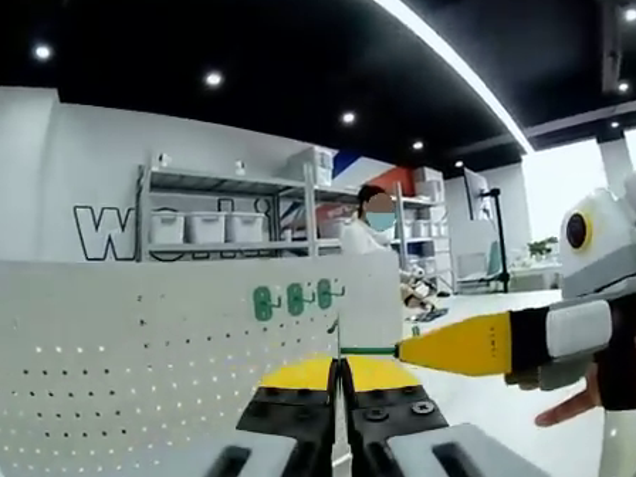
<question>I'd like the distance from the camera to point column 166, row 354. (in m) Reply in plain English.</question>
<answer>Point column 166, row 354 sits 0.286 m from the camera.</answer>
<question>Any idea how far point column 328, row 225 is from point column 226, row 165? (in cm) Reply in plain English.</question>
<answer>The Euclidean distance from point column 328, row 225 to point column 226, row 165 measures 132.4 cm.</answer>
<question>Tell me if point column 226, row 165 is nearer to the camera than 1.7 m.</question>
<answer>no</answer>
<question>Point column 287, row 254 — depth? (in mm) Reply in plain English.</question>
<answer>Measured from the camera, point column 287, row 254 is 3276 mm away.</answer>
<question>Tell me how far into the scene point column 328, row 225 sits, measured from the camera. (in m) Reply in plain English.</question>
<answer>Relative to the camera, point column 328, row 225 sits at a depth of 3.444 m.</answer>
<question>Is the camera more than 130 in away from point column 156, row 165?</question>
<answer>no</answer>
